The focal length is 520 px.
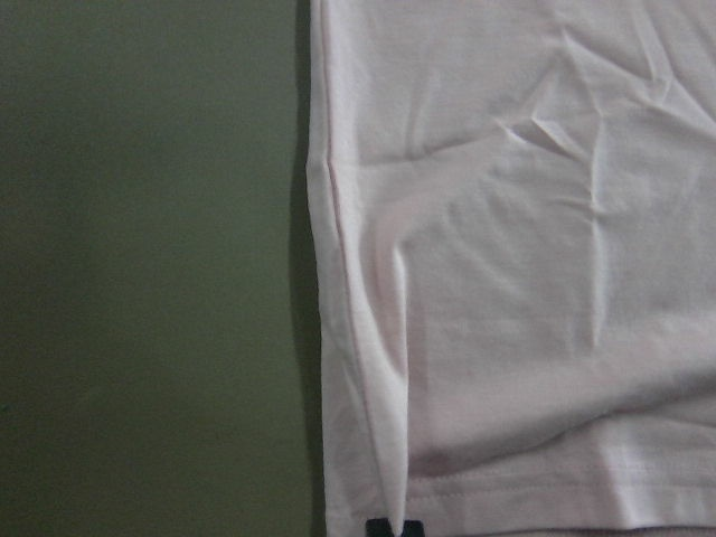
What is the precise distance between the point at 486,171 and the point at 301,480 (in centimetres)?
12.4

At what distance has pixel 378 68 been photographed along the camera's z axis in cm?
18.9

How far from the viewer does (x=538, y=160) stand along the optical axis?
0.623 ft

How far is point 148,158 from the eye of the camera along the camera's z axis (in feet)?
0.584

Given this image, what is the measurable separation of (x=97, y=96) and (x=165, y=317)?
8.0 centimetres

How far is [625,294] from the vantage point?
0.186 metres

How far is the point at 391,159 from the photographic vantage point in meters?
0.185

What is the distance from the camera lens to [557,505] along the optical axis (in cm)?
17.3

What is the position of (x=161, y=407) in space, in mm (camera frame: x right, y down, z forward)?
(-64, 44, 168)

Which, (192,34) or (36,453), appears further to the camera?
(192,34)

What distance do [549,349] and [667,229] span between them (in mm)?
64

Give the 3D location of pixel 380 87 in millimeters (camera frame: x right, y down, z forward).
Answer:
(8, -67, 188)

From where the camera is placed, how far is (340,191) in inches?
7.15

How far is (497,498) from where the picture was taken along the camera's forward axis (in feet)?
0.567

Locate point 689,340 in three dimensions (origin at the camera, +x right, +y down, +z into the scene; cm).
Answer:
(11.8, 2.5, 18.4)

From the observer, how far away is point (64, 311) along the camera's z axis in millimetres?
169

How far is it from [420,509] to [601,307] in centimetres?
9.4

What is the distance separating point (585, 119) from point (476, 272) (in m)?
0.072
